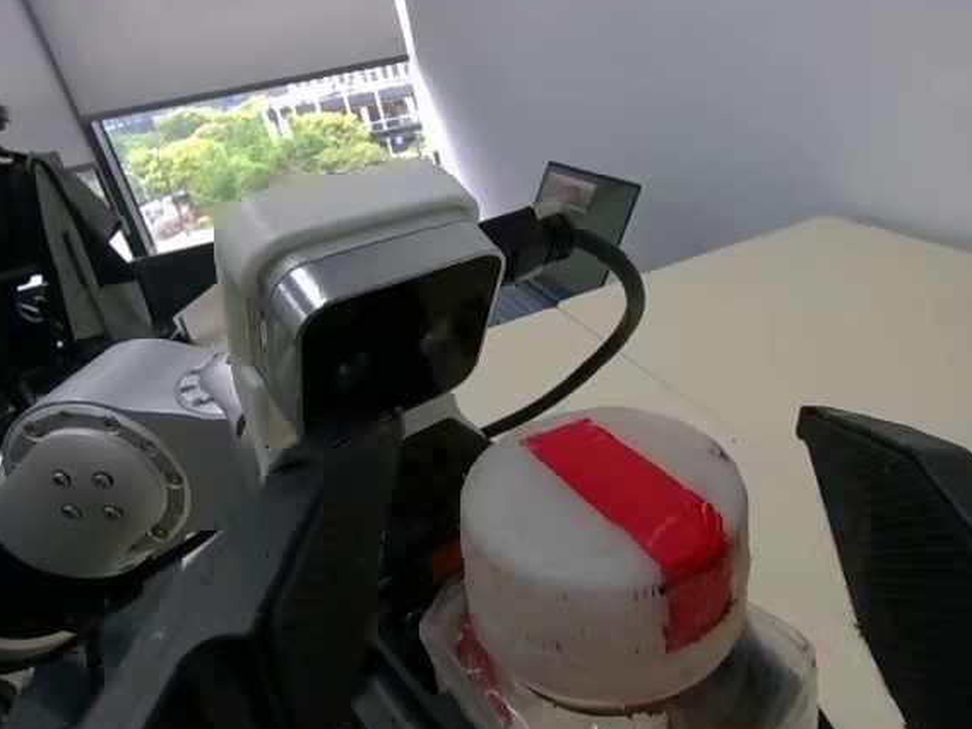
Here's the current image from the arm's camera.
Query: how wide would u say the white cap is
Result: I'd put it at 1.4 in.
